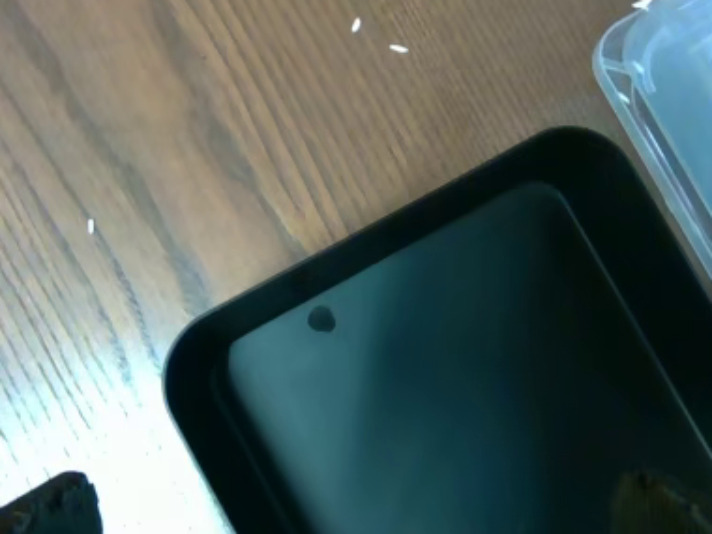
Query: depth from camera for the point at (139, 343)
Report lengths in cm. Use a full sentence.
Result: From the lens, the point at (139, 343) is about 24.5 cm away.
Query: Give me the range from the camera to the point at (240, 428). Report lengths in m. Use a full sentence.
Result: The distance from the camera to the point at (240, 428) is 0.241 m.
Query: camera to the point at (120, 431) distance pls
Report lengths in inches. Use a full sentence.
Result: Relative to the camera, the point at (120, 431) sits at a depth of 9.4 in.
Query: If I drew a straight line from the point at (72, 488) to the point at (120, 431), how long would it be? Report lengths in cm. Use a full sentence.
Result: The segment joining the point at (72, 488) and the point at (120, 431) has a length of 16.3 cm.
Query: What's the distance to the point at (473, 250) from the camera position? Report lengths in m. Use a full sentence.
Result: Seen from the camera, the point at (473, 250) lies at a depth of 0.257 m.
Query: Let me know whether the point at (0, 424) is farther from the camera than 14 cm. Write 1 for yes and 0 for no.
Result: 1
